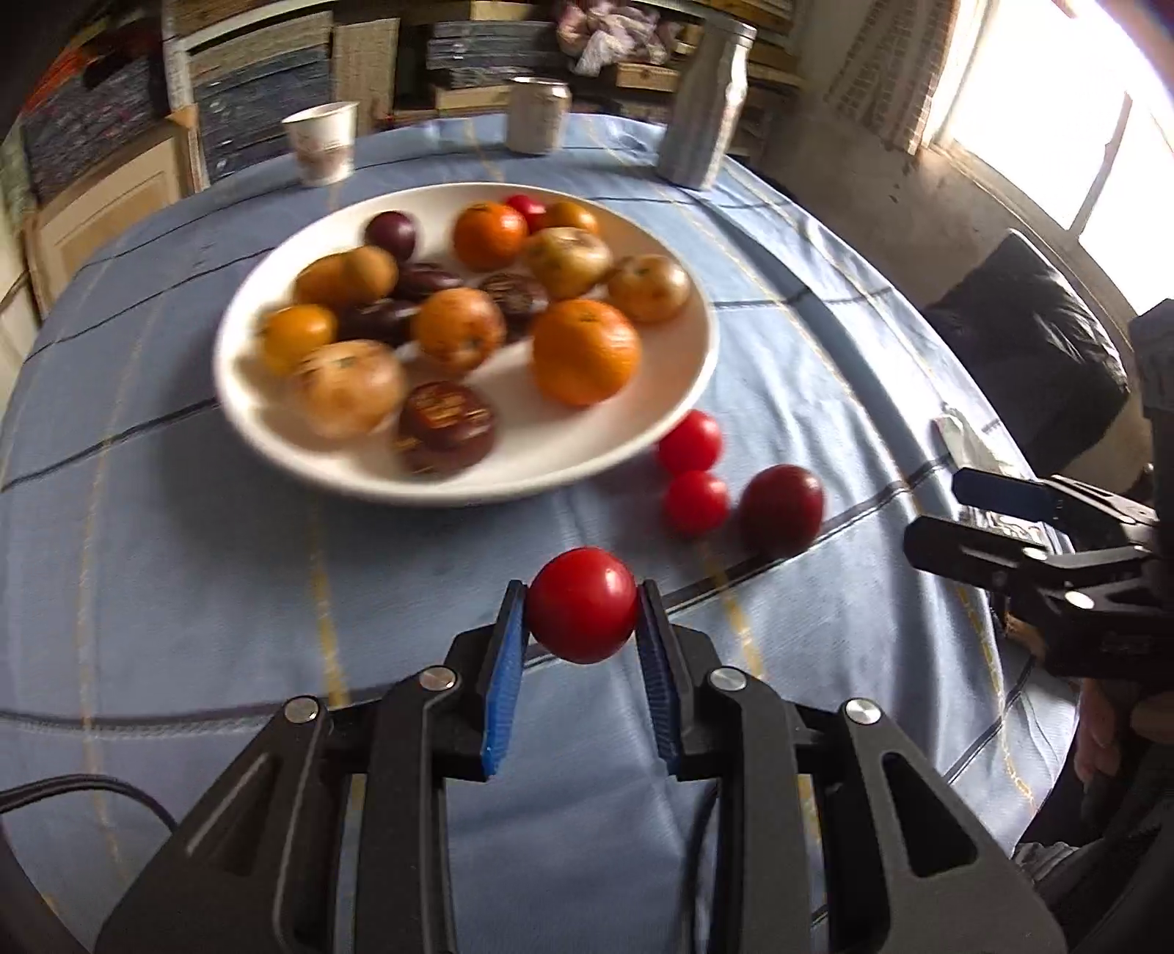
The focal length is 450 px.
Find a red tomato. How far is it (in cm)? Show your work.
Pixel: (582, 602)
Edge pixels: (548, 649), (620, 561)
Size in pixels = √((620 − 548)² + (649 − 561)²) = 114 px
Real size ≈ 2.9 cm
Distance = focal length × real size / size in pixels = 450 × 2.9 / 114 = 11.4 cm
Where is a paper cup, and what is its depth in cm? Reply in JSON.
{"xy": [321, 140], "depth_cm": 28.1}
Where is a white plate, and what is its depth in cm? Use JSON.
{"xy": [683, 381], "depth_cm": 19.0}
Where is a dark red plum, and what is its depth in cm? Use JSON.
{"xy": [780, 506], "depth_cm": 16.7}
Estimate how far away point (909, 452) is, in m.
0.231
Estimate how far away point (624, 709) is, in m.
0.147
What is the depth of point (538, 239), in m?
0.214
